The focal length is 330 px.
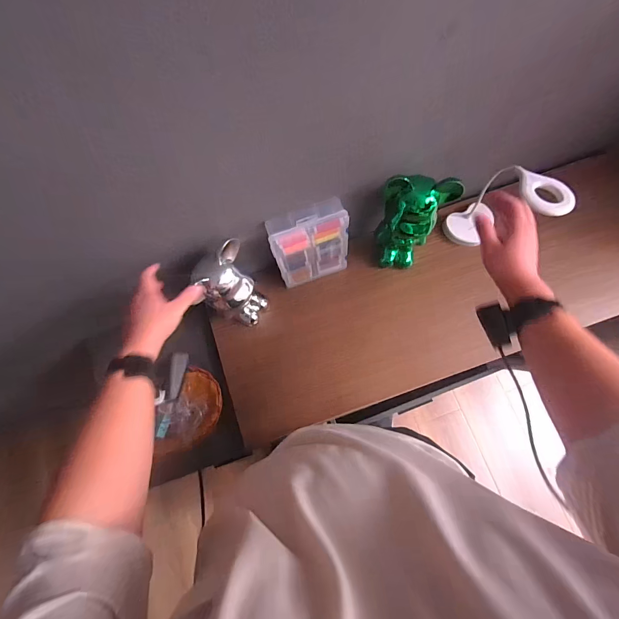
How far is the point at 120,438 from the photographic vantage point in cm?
39.5

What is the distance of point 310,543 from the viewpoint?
26.8cm

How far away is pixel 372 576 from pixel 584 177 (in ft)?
3.738

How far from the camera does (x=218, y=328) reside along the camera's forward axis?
80.9cm

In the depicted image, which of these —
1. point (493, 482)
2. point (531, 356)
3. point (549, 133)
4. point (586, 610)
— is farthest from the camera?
point (493, 482)

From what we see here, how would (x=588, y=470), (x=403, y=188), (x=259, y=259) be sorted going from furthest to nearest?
(x=259, y=259), (x=403, y=188), (x=588, y=470)

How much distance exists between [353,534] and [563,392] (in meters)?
0.303

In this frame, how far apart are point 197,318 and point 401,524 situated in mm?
670

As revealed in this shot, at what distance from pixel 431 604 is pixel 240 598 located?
0.404 feet

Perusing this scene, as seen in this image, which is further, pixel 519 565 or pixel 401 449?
pixel 401 449

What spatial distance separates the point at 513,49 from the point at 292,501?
126.1 cm

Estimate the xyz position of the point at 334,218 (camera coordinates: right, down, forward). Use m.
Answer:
(0.049, -0.176, 0.635)

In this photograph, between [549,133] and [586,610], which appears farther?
[549,133]

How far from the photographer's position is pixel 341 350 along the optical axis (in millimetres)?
918

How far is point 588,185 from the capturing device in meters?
0.908

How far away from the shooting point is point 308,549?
26.3 cm

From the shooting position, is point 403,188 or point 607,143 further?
point 607,143

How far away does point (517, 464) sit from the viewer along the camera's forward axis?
119.7 centimetres

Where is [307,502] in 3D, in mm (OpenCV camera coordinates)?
(-2, 180, 306)

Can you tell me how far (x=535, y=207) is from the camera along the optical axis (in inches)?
22.64

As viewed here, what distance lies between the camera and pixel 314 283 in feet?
2.910

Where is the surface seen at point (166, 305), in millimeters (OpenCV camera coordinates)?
(-230, -6, 528)

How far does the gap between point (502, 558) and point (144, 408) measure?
411 mm
